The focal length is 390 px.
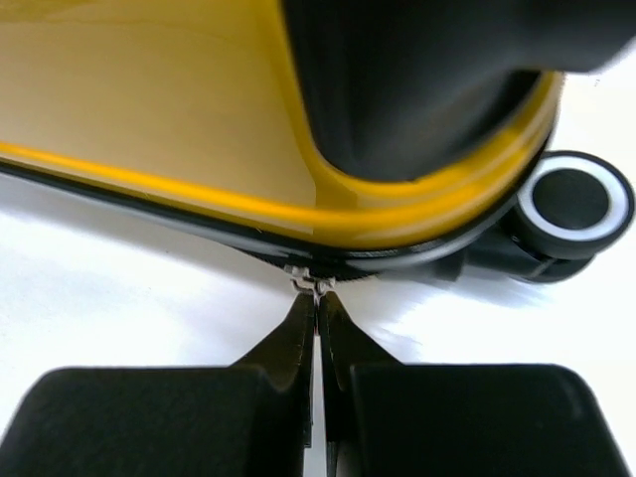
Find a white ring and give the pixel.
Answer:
(570, 205)

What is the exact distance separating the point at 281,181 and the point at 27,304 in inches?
11.32

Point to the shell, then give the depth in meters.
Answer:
[149, 108], 0.080 meters

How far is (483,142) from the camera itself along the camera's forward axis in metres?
0.081

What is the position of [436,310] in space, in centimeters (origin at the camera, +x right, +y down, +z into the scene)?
(6.4, 3.8, 22.3)

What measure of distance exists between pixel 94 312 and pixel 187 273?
0.072 m

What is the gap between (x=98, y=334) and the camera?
0.854ft

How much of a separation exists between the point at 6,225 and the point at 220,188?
0.987 feet

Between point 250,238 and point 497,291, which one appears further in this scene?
point 497,291

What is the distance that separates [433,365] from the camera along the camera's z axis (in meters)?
0.035

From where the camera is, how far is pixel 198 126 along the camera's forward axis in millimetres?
79

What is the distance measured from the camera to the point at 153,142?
9.0 cm

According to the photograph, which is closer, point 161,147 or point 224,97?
point 224,97

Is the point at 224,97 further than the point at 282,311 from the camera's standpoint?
No

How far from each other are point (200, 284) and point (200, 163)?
18.0cm

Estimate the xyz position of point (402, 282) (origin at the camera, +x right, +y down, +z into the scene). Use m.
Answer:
(0.046, 0.023, 0.231)

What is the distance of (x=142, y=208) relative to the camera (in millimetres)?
114

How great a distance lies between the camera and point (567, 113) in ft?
0.783

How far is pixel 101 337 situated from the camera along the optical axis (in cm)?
25.9
